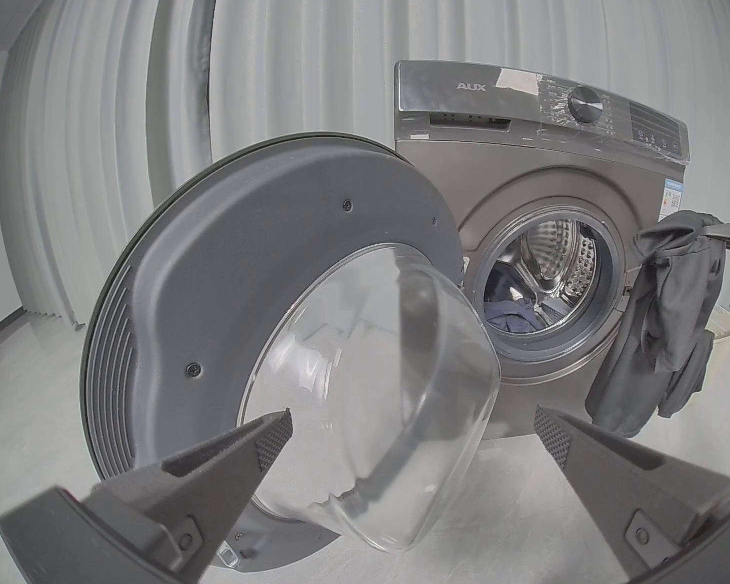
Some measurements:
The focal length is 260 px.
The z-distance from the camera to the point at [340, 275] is 179 mm.
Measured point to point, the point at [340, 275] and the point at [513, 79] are 388 mm apart.
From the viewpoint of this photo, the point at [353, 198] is 168 mm away.
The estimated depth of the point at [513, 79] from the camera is 269 mm.
